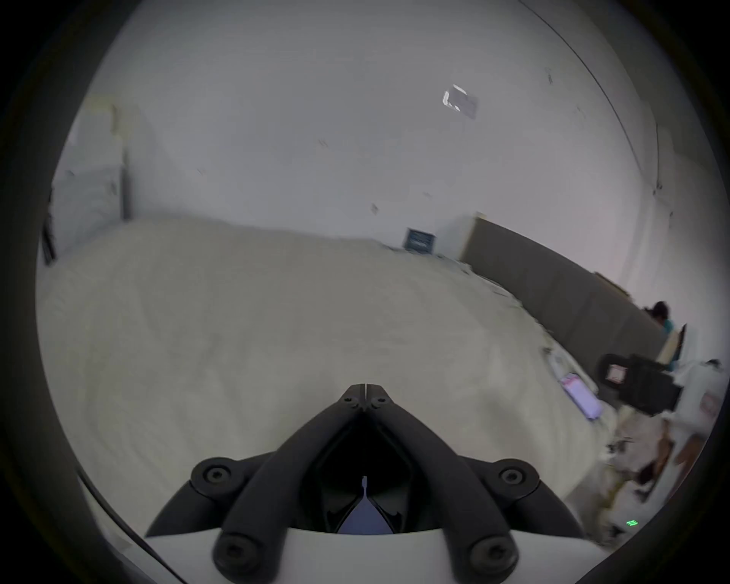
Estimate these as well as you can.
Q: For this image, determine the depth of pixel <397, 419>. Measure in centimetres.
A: 7.6
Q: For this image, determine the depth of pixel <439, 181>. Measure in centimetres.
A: 106.5
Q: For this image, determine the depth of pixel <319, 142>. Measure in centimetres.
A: 87.8
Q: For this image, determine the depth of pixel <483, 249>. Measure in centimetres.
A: 102.3
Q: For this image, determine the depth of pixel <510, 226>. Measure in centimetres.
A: 126.8
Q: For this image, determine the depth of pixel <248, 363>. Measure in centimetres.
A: 30.6
